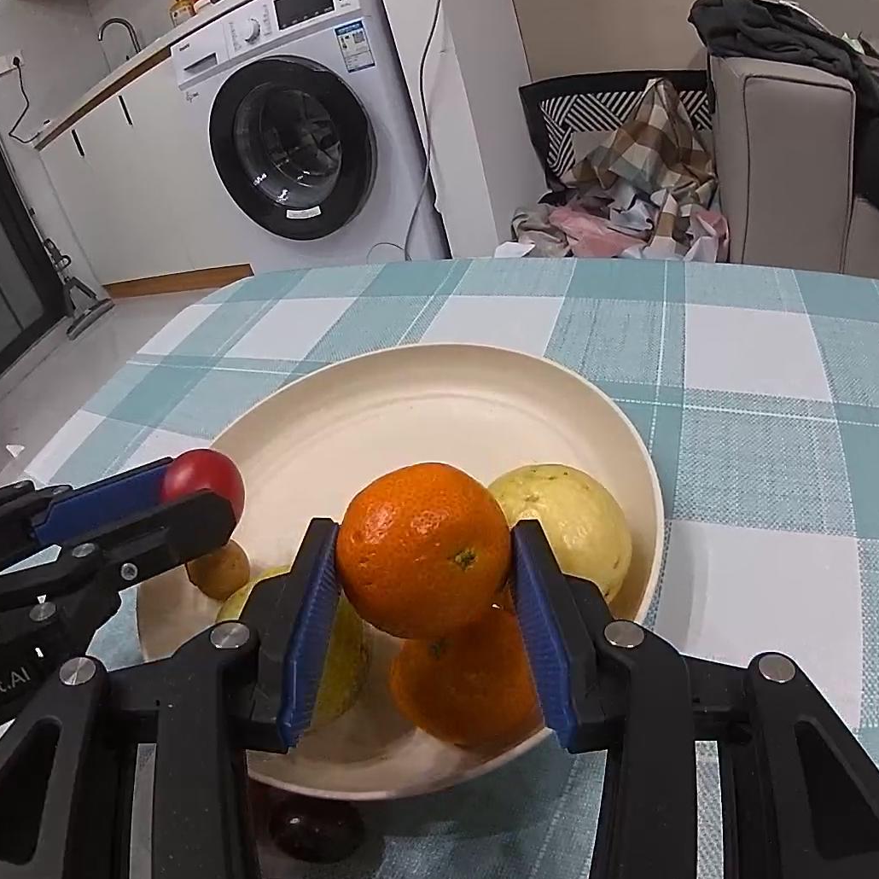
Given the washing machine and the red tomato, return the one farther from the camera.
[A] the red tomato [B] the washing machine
[B]
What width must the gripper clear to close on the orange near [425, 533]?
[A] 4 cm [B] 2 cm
[A]
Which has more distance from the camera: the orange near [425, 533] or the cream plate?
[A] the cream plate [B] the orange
[A]
